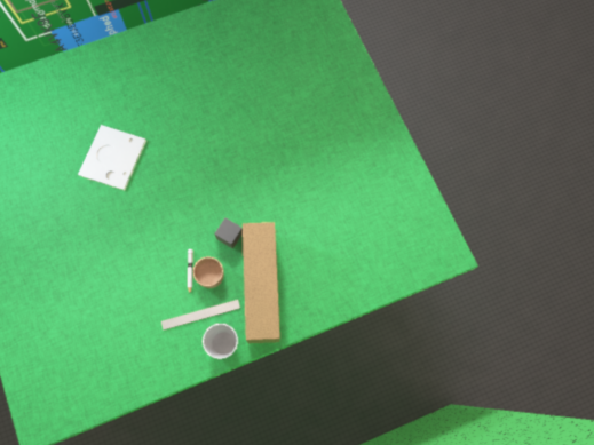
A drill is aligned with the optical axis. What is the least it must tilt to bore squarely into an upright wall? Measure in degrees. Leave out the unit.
72

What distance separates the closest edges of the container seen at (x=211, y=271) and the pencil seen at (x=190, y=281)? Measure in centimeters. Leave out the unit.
0.7

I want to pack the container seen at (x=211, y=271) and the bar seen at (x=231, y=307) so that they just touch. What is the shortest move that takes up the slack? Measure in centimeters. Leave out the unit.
3.7

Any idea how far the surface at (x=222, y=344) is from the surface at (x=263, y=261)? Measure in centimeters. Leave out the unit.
18.5

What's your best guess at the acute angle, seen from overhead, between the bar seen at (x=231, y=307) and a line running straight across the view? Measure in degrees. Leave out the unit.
17

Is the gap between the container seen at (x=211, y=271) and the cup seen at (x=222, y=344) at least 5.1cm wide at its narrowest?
Yep

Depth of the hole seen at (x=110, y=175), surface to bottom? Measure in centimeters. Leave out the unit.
0.8

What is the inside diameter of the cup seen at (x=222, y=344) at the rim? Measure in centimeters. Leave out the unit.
6.0

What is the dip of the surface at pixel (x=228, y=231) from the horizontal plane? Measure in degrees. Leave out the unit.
0

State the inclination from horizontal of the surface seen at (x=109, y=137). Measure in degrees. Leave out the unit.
0

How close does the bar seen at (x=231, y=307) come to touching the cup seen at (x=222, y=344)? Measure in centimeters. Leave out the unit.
3.5

